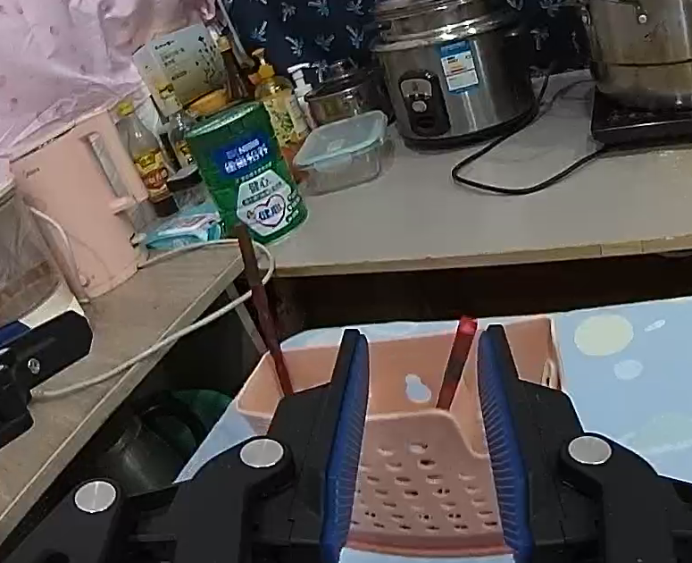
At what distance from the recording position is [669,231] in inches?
19.07

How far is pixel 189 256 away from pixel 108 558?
0.759 meters

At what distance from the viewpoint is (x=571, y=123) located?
79.9 cm

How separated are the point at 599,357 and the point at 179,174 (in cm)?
80.8

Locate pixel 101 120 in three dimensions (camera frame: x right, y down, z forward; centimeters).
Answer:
(-35.8, -21.7, 71.6)

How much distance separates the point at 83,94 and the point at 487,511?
0.981 m

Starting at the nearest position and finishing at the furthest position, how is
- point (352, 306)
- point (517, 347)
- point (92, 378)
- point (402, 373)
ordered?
1. point (517, 347)
2. point (402, 373)
3. point (92, 378)
4. point (352, 306)

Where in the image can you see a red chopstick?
(456,361)

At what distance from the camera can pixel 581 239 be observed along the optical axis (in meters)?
0.533

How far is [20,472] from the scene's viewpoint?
0.470m

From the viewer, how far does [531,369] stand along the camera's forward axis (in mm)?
311

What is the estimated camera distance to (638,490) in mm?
67

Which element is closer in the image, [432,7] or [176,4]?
[432,7]

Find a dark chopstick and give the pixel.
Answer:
(262, 315)

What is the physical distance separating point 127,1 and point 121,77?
6.43 inches

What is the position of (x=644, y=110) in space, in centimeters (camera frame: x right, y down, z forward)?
(39.1, -22.0, 62.8)

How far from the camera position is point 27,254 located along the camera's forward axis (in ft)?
2.674

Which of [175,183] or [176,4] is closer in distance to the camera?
[175,183]

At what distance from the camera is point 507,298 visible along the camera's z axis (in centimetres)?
67.6
